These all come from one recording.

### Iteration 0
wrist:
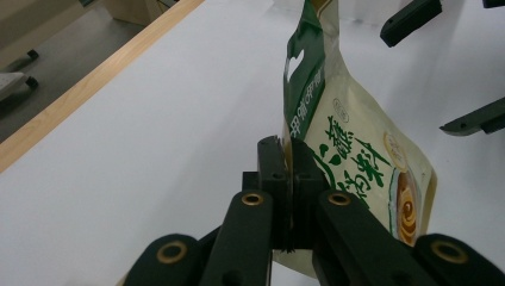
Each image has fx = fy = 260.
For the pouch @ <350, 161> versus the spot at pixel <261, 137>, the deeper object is the spot at pixel <261, 137>.

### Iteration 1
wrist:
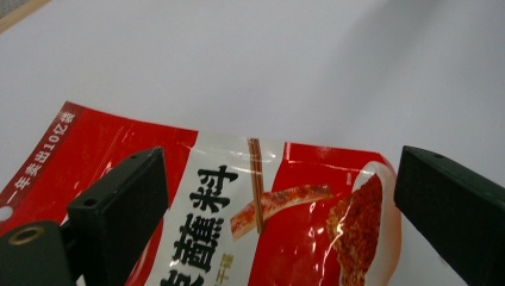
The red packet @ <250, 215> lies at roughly 13 cm from the camera.

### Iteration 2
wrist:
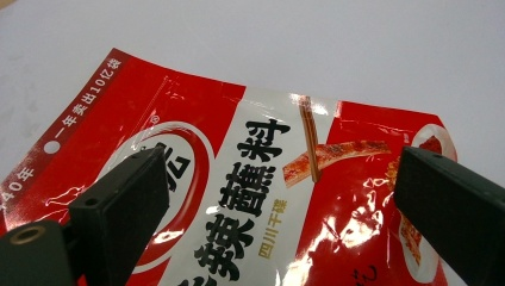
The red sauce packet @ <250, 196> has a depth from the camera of 13 cm.
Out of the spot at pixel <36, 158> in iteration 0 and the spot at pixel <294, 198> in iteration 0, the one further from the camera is the spot at pixel <36, 158> in iteration 0.
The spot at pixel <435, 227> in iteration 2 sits 7 cm from the camera.
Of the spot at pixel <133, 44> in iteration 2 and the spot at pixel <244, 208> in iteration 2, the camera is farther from the spot at pixel <133, 44> in iteration 2.
